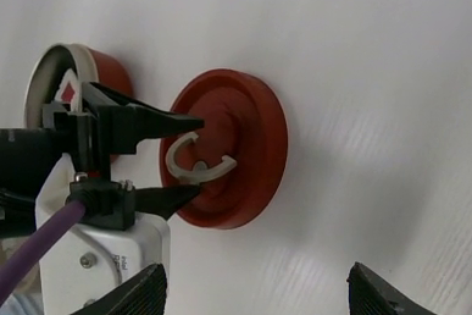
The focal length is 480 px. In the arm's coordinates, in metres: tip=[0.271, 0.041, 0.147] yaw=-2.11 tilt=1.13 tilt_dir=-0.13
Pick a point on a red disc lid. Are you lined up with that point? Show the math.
Red disc lid: at (245, 130)
Spot straight below the gripper: (422, 269)
Offset right in the picture: about -0.118 m
Offset up in the picture: about 0.094 m
Picture right, in the arm's axes = (cos(yaw), sin(yaw)) = (cos(-2.11), sin(-2.11)) = (-0.513, -0.858)
Picture up, in the arm's axes = (-sin(yaw), cos(yaw)) = (0.858, -0.513)
Move = offset right * picture right + offset up * picture up = -0.118 * (-0.513, -0.858) + 0.094 * (0.858, -0.513) = (0.141, 0.053) m
New position = tip + move = (0.271, 0.041) + (0.141, 0.053) = (0.412, 0.094) m
Length of the move = sqrt(0.141^2 + 0.053^2) = 0.151 m
Lined up (within 0.02 m)? 0.151 >= 0.02, so no
